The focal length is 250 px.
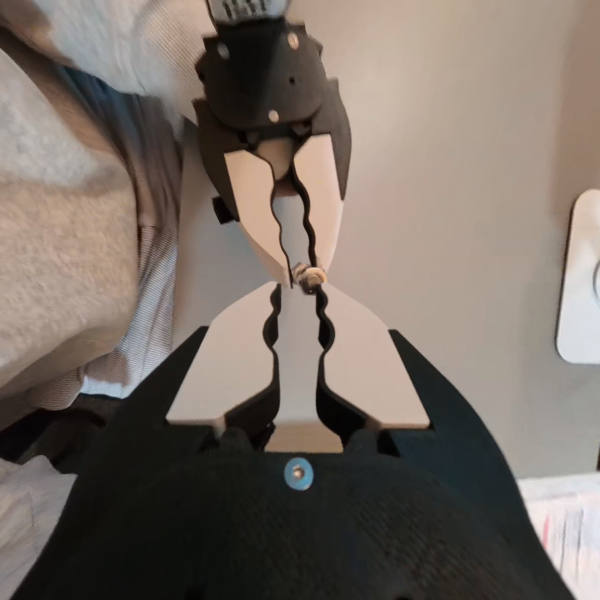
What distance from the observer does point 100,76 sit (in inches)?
8.35

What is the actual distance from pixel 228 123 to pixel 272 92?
0.104 feet

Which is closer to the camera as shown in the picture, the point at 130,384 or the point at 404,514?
the point at 404,514

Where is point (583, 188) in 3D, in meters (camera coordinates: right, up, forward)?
(0.371, 0.146, 0.329)

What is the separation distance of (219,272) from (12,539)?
0.239 metres

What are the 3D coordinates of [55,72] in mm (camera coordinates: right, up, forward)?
(-220, 204, 226)

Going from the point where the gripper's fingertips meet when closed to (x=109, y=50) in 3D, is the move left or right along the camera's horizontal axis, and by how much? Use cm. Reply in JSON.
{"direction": "left", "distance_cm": 14.3}

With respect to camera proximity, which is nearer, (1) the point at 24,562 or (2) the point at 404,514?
(2) the point at 404,514

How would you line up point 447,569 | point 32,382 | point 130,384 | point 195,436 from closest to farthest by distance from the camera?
point 447,569 < point 195,436 < point 32,382 < point 130,384

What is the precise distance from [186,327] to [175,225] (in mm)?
126

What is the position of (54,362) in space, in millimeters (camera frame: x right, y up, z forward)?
(-226, -57, 231)

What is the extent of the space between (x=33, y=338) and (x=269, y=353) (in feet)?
0.597

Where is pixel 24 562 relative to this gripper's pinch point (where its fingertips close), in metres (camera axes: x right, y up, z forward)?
(-0.178, -0.177, 0.017)

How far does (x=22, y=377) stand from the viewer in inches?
8.73

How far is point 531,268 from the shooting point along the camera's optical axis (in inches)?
12.79

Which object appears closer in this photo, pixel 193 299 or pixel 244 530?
pixel 244 530

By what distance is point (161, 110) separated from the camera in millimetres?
275

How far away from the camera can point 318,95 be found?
0.150 meters

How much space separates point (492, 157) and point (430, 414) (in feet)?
1.230

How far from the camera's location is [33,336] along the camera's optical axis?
164 mm

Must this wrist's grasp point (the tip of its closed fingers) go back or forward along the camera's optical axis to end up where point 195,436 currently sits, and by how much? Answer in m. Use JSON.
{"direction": "back", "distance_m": 0.085}

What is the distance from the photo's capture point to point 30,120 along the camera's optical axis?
161mm

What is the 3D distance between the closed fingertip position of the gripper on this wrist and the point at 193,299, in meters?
0.166

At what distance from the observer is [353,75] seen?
0.910 ft

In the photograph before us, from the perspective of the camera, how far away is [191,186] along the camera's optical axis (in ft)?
0.851

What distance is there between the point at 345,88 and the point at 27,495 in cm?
47.1

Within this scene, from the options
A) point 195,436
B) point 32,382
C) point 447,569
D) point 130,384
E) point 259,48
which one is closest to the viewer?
point 447,569
